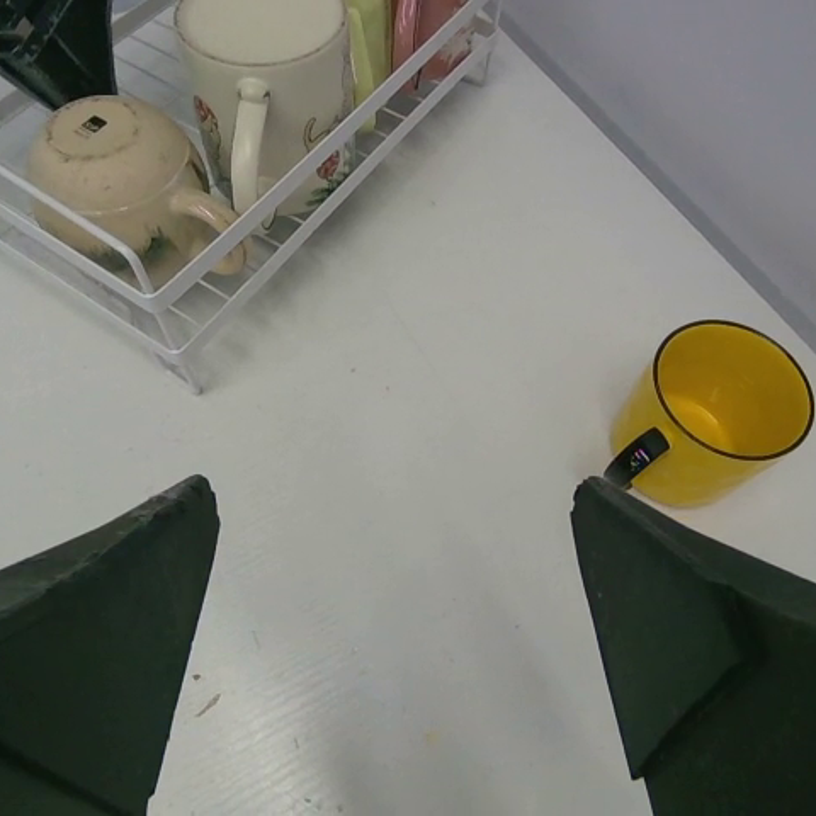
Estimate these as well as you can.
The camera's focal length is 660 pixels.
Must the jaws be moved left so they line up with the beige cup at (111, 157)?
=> Yep.
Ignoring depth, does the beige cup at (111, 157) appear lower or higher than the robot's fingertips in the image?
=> Higher.
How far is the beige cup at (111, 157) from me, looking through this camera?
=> 353 mm.
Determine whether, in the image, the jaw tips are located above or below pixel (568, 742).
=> Above.
